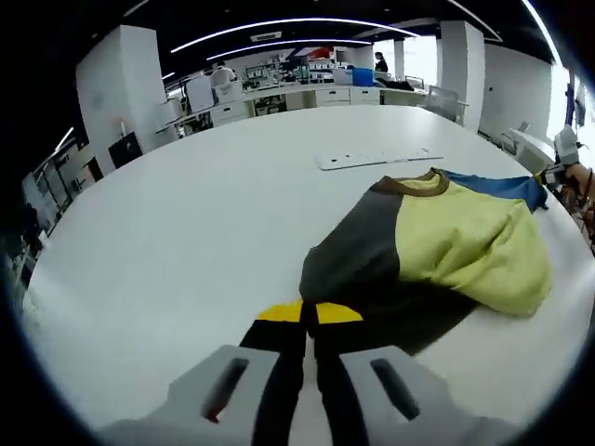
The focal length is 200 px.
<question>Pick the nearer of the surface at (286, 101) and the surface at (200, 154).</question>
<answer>the surface at (200, 154)</answer>
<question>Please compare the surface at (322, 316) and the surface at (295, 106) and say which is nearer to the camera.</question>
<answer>The surface at (322, 316) is closest.</answer>
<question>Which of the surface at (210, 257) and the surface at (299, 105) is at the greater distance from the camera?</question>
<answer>It would be the surface at (299, 105).</answer>
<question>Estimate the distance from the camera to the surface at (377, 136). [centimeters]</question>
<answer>Roughly 45.7 centimeters from the viewpoint.</answer>
